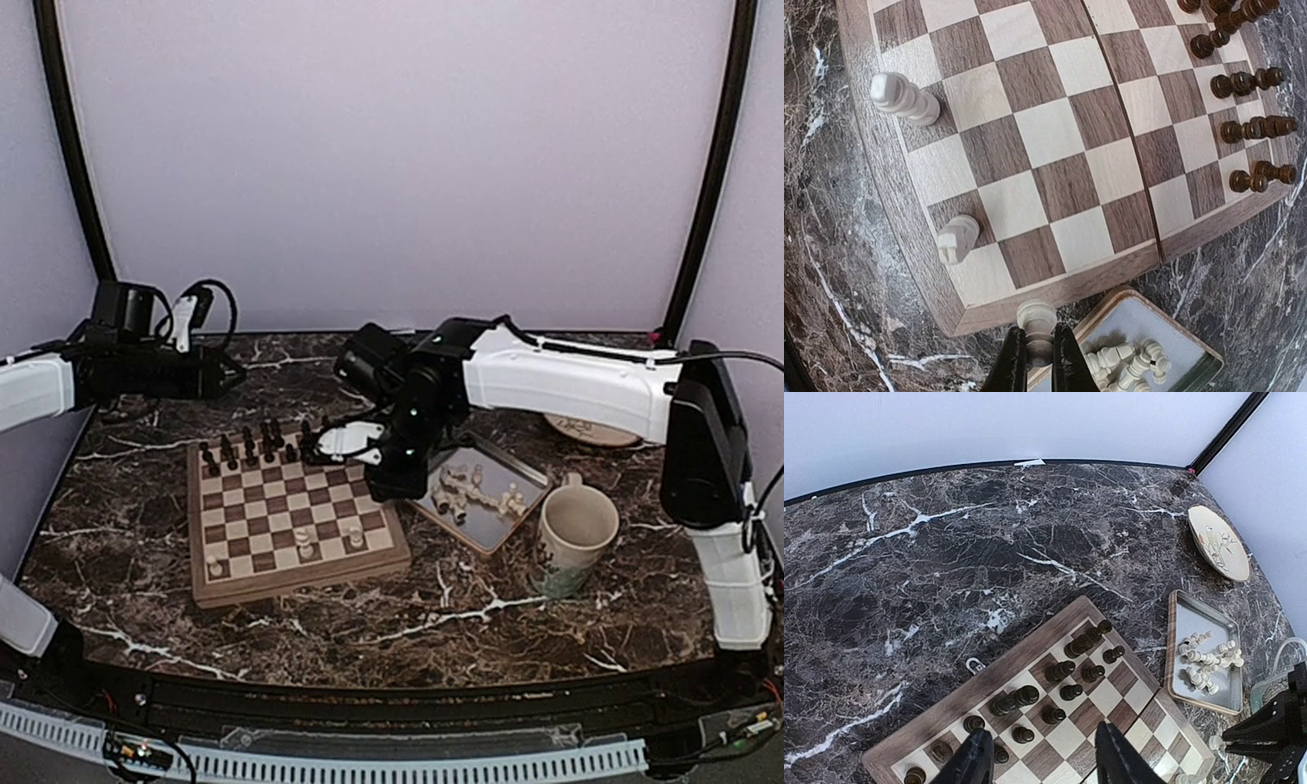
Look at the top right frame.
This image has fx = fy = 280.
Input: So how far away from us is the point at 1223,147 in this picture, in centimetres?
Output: about 15.5 centimetres
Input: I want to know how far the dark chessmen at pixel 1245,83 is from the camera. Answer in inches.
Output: about 4.9 inches
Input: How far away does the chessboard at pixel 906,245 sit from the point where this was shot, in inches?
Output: about 5.7 inches
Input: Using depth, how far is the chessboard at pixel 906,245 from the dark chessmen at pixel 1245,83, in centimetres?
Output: about 21.8 centimetres
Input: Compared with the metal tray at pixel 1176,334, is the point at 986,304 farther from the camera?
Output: no
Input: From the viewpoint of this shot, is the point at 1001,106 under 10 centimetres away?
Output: no
